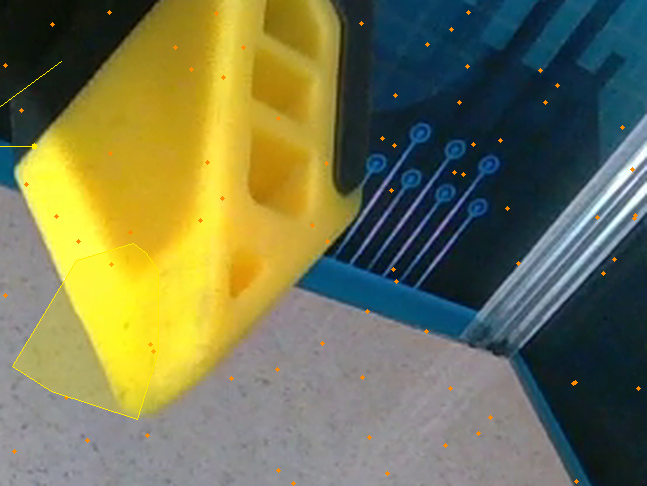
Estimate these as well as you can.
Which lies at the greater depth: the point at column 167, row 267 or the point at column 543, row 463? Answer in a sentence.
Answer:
Of the point at column 167, row 267 and the point at column 543, row 463, the camera is farther from the point at column 543, row 463.
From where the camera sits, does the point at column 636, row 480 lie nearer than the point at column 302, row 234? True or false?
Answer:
false
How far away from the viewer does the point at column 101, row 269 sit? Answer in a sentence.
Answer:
The point at column 101, row 269 lies at roughly 0.118 metres from the camera.
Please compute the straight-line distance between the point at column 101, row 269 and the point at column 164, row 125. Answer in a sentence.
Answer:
A straight line from the point at column 101, row 269 to the point at column 164, row 125 would be 0.020 metres long.
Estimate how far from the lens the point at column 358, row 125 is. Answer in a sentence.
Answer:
The point at column 358, row 125 lies at roughly 0.127 metres from the camera.
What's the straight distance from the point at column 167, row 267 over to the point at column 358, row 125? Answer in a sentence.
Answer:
The distance from the point at column 167, row 267 to the point at column 358, row 125 is 0.036 metres.
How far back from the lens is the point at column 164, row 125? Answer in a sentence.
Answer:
The photo places the point at column 164, row 125 at a depth of 0.116 metres.
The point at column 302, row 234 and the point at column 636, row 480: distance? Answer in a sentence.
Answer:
Going straight from the point at column 302, row 234 to the point at column 636, row 480 covers 0.691 metres.
